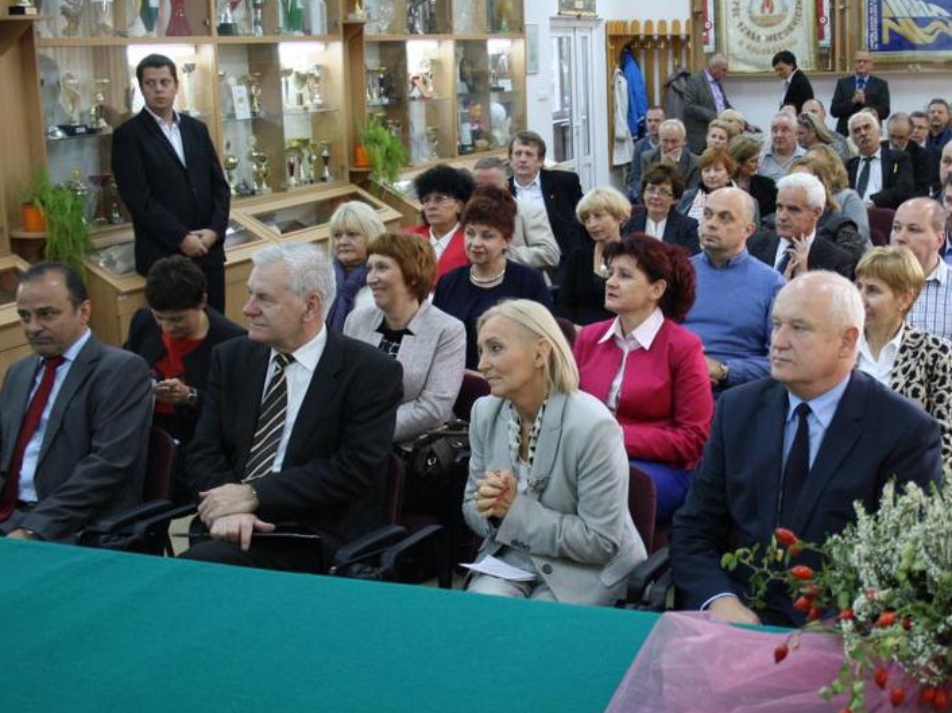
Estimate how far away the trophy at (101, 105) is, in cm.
759.0
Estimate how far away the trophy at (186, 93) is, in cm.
834.4
